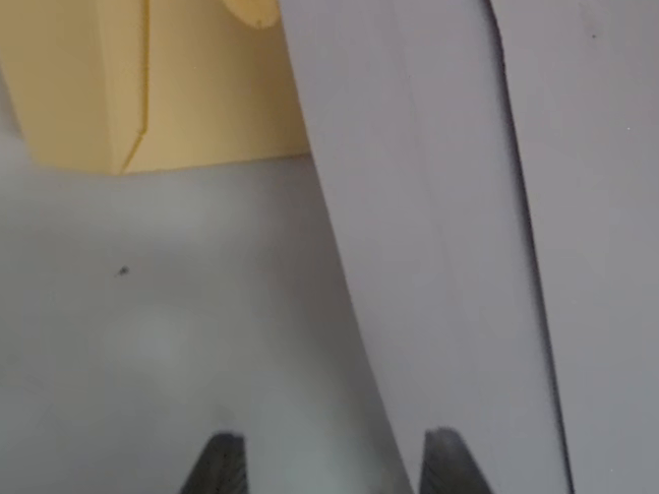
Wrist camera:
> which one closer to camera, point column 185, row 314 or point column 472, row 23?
point column 185, row 314
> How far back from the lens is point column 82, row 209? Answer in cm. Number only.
11.8
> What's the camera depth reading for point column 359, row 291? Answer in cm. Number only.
13.0
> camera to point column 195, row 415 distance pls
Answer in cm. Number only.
12.3
